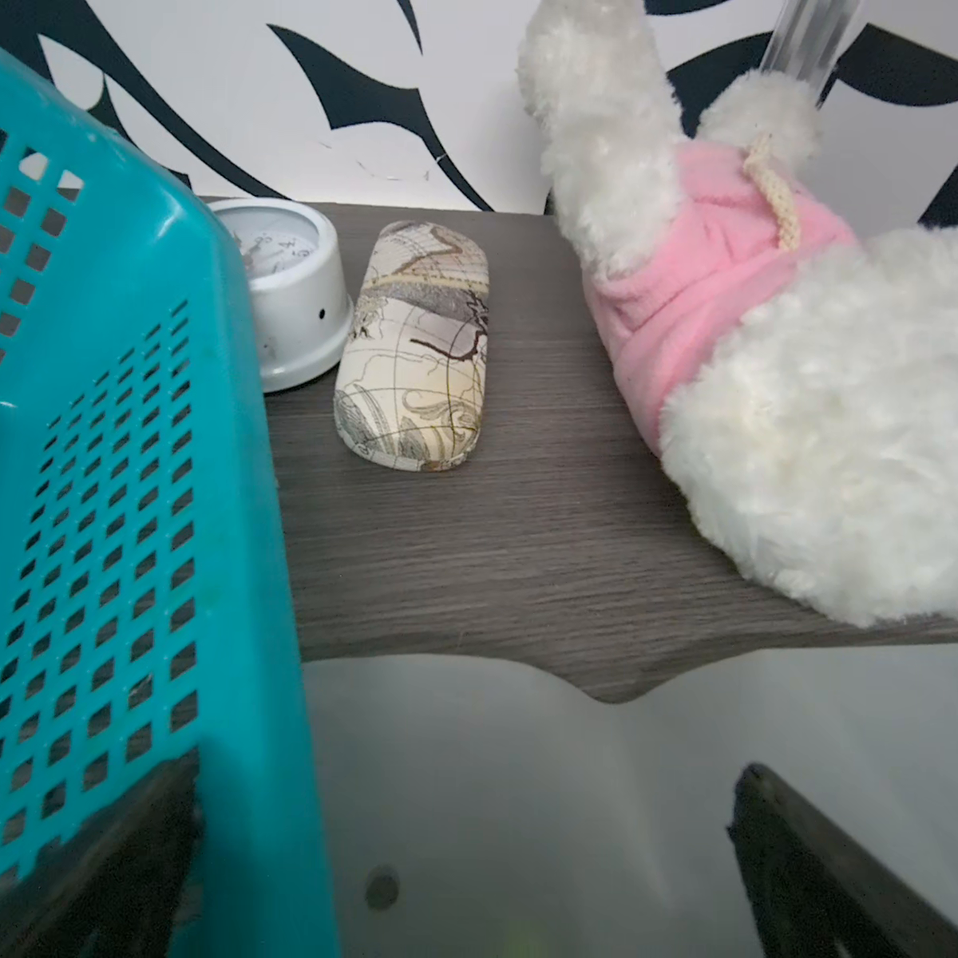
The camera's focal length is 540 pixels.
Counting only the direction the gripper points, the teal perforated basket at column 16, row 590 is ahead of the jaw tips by 7.2 centimetres.
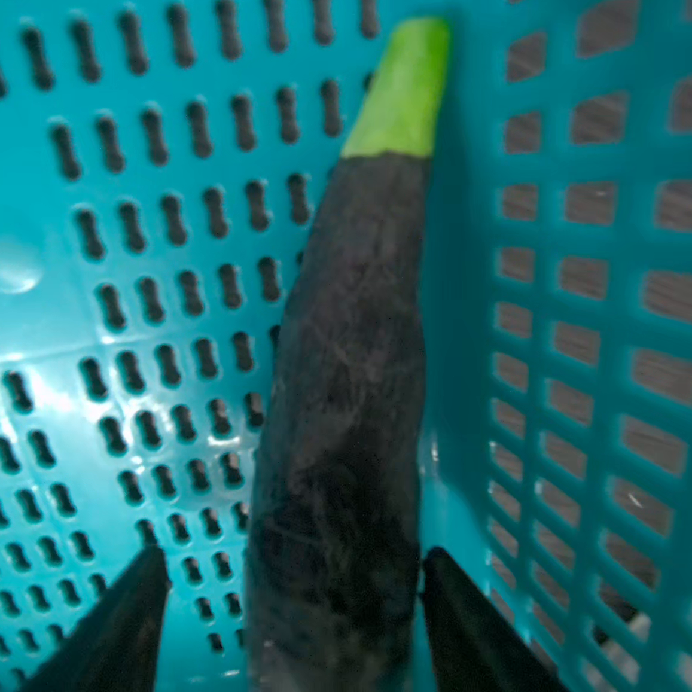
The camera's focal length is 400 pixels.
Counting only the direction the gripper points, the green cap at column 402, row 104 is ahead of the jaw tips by 2.3 centimetres.
